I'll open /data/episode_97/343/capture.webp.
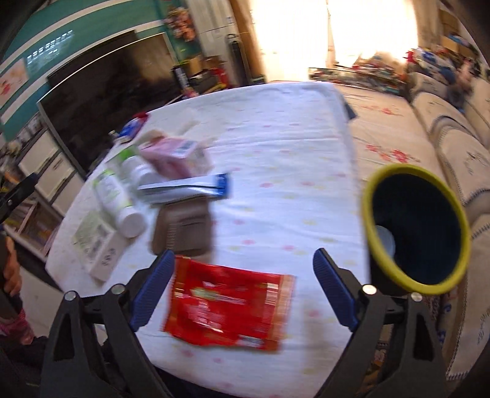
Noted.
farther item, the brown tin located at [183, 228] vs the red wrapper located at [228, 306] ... The brown tin.
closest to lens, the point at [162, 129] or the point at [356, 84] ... The point at [162, 129].
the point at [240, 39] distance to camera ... 6 ft.
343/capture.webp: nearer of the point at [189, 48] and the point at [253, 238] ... The point at [253, 238].
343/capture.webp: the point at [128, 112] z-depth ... 5 ft.
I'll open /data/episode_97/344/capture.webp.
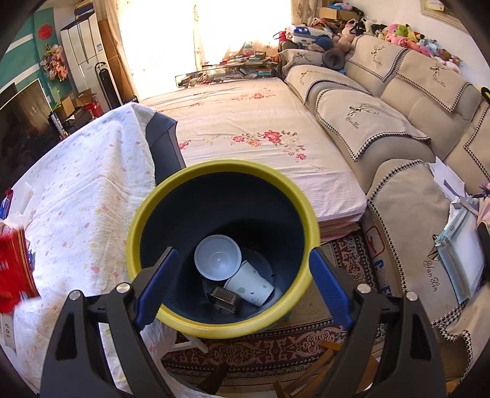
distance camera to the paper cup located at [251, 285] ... 1 ft.
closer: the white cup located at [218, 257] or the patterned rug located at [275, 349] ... The white cup.
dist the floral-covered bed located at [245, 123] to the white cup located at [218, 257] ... 4 ft.
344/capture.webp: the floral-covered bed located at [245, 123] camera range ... 4 ft.
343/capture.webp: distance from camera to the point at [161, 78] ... 5 ft.
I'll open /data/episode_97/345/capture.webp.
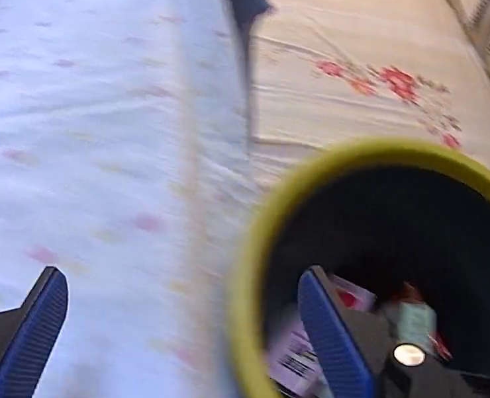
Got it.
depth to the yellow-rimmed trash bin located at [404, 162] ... 1 ft.
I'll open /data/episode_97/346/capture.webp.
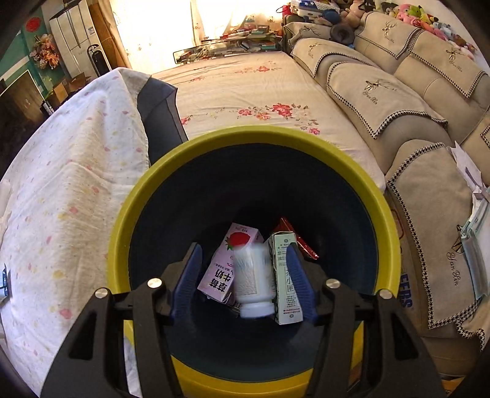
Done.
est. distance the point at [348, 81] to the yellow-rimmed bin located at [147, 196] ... 3 ft.
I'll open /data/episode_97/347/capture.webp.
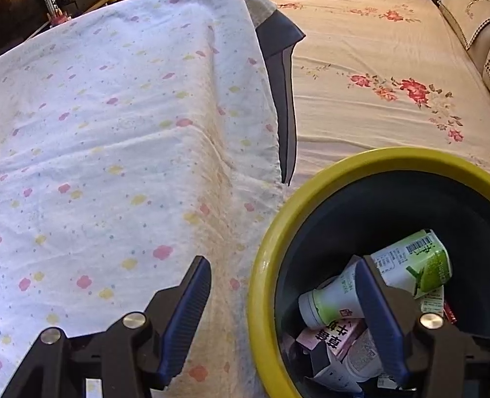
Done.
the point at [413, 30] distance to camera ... 4 ft.
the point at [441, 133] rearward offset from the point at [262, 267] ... 2 ft.
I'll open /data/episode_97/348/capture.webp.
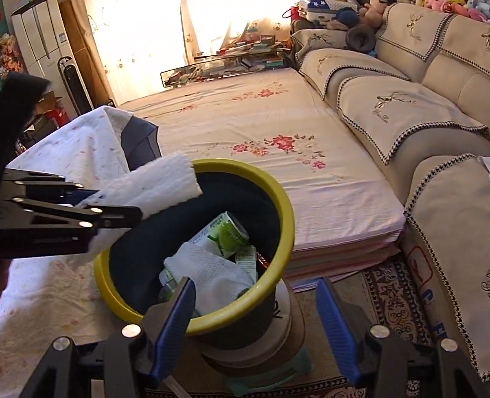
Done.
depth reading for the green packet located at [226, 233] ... 1 ft.
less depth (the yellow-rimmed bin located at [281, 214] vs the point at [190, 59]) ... The yellow-rimmed bin located at [281, 214].
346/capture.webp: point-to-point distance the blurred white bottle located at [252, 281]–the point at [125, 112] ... 1 ft.
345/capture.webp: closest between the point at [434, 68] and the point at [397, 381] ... The point at [397, 381].
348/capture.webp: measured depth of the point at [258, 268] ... 1 ft.
